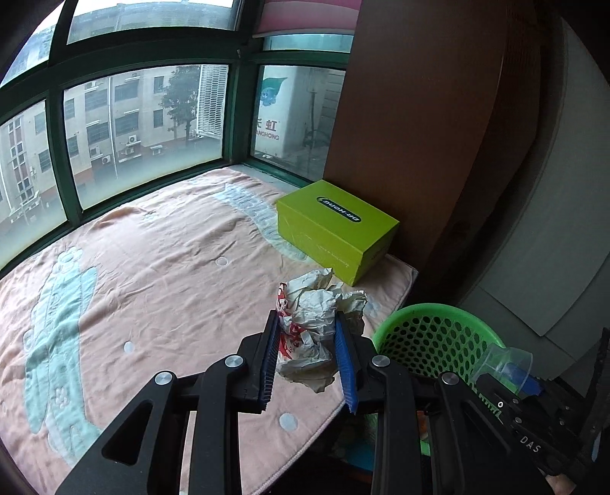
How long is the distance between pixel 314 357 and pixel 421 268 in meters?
0.45

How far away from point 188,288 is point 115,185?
488 mm

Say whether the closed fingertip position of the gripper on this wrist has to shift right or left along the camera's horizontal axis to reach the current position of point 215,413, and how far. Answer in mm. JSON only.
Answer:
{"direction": "left", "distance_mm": 25}

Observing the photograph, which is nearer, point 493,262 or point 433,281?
point 493,262

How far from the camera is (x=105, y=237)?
415 mm

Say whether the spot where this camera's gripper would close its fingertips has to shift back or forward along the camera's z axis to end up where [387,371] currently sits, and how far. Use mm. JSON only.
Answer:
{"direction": "back", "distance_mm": 61}

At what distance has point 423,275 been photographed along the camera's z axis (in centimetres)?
50.3

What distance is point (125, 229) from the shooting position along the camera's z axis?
1.472ft

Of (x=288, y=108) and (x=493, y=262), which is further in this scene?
(x=288, y=108)

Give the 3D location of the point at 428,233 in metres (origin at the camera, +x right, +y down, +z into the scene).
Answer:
(0.254, -0.053, 0.431)

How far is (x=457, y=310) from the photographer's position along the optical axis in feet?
1.16

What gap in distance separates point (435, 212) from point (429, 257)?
4.13 inches

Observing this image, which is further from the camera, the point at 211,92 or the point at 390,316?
the point at 211,92

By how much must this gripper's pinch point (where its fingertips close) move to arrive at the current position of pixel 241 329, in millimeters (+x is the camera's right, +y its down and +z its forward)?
(-92, 68, 194)

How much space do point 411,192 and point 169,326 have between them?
1.607 ft

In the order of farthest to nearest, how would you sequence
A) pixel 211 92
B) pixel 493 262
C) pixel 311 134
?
pixel 311 134, pixel 211 92, pixel 493 262

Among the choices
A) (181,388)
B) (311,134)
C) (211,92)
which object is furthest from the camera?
(311,134)

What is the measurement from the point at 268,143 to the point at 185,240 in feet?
2.48

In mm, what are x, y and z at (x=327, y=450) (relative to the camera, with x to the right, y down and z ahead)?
(46, 383, 353)

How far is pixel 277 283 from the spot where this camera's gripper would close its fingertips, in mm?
276

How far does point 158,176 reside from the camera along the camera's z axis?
2.080ft

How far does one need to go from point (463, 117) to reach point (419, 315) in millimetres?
363

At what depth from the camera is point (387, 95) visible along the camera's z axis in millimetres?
345

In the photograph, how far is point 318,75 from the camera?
0.84m

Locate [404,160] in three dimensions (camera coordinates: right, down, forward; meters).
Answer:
(0.193, -0.190, 0.395)

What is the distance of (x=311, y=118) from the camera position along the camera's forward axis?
99.1 cm

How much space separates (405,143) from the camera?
1.229 ft
